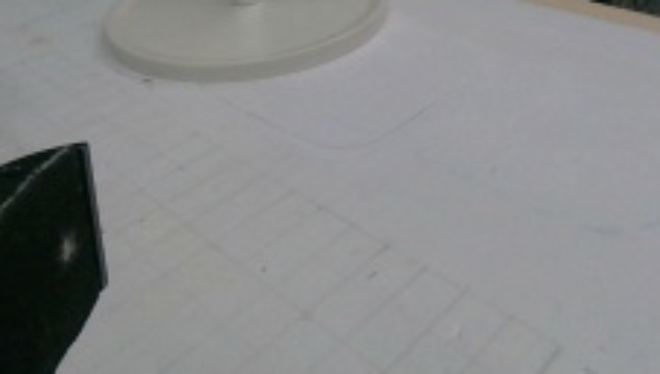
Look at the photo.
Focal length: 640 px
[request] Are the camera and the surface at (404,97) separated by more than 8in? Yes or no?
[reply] Yes.
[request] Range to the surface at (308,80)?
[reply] The picture puts the surface at (308,80) at a depth of 15.2in.
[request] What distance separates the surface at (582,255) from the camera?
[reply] From the viewpoint of this photo, the surface at (582,255) is 10.0in away.
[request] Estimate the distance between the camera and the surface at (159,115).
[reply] The depth of the surface at (159,115) is 14.3in.
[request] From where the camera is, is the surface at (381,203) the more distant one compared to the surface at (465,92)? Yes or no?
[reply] No.
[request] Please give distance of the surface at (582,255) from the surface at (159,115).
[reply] The actual distance between the surface at (582,255) and the surface at (159,115) is close to 9.3in.
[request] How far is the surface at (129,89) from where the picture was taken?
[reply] In camera coordinates, the surface at (129,89) has a depth of 15.4in.
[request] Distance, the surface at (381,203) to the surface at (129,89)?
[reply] From the surface at (381,203) to the surface at (129,89) it is 7.6in.
